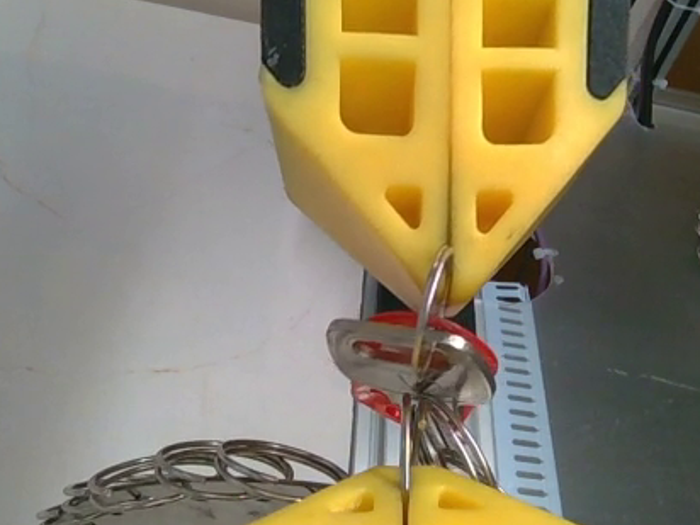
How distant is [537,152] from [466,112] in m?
0.01

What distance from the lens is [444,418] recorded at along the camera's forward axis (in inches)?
4.19

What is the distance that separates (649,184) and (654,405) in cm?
26.4

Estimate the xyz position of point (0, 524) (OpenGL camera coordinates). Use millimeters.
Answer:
(-174, -130, -345)

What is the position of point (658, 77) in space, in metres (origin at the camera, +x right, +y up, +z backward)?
(0.344, 0.207, -0.717)

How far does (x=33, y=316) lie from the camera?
0.43m

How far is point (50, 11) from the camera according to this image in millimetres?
654

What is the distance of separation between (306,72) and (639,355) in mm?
465

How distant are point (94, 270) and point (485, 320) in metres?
0.27

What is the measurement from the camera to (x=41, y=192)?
0.50 m

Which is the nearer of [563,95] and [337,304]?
[563,95]

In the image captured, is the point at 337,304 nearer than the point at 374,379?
No

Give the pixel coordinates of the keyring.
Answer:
(430, 293)

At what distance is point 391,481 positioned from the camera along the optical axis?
0.279 ft

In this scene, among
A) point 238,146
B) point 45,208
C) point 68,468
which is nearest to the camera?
point 68,468

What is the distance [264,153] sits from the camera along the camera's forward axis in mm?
568

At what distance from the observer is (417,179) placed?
0.09 metres

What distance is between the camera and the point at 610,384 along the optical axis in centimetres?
46.6
